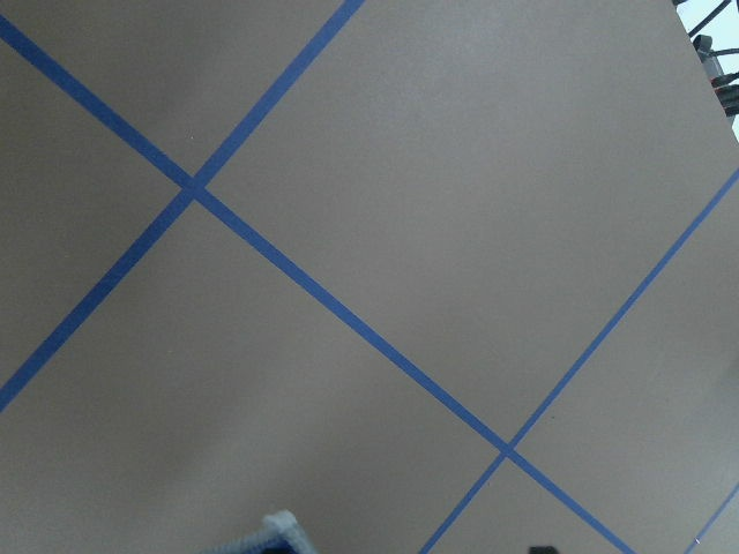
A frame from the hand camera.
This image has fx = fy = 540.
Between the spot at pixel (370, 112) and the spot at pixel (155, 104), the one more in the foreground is the spot at pixel (155, 104).
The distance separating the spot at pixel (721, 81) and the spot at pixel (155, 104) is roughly 601 mm.
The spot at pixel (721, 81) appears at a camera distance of 600 mm.
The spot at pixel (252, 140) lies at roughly 369 mm from the camera.
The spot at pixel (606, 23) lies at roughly 456 mm from the camera.
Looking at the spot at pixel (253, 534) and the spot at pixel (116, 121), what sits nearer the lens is the spot at pixel (116, 121).
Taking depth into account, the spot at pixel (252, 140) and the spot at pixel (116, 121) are 85 mm apart.
